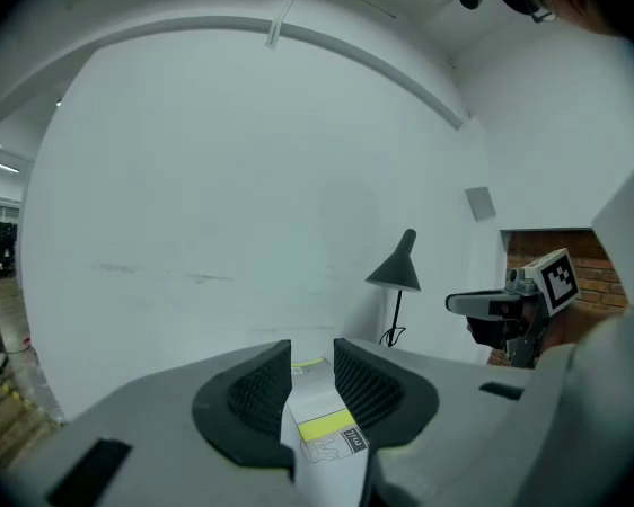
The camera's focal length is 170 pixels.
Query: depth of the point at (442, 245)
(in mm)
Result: 763 mm.
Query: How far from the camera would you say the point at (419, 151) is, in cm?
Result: 69.4 cm.
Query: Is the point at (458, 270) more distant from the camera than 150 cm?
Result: No.
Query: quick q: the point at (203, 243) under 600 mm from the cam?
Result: Yes.
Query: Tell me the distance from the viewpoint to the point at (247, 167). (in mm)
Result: 446 mm.
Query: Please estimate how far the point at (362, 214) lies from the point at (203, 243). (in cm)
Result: 51.4 cm.
